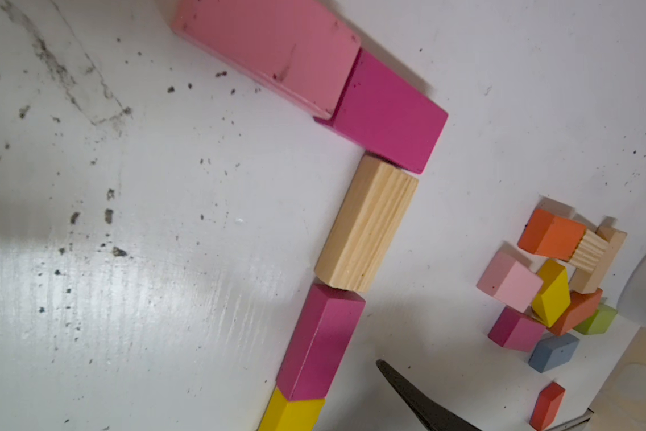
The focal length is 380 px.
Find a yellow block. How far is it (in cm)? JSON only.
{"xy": [287, 425], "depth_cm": 21.5}
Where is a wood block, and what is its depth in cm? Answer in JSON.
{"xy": [381, 187], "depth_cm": 17.4}
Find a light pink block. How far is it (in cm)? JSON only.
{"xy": [510, 282], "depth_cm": 27.4}
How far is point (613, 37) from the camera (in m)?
0.24
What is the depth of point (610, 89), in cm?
26.1
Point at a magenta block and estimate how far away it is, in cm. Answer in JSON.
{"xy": [389, 118], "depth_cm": 15.9}
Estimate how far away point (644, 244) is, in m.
0.43
